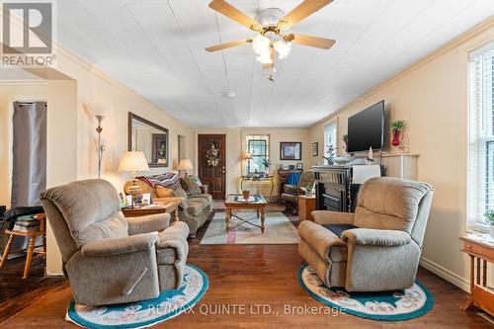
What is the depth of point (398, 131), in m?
3.080
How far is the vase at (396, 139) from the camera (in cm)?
308.6
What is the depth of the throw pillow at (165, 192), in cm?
376.9
